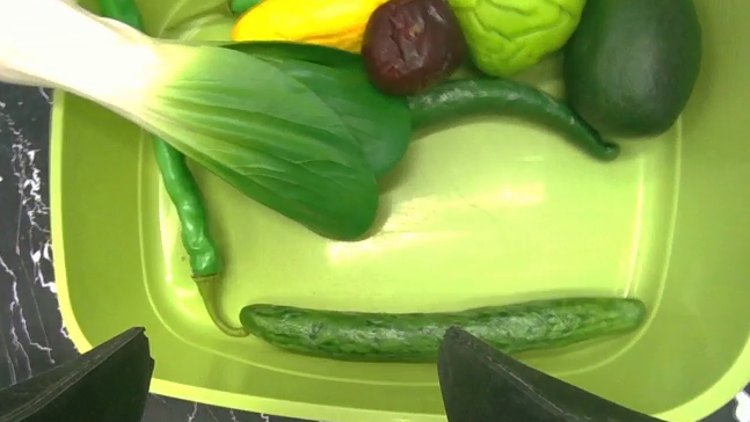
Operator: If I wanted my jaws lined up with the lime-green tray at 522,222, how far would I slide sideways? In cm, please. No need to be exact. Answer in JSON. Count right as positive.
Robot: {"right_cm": 13}
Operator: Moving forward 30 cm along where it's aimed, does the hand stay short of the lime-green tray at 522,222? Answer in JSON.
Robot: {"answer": false}
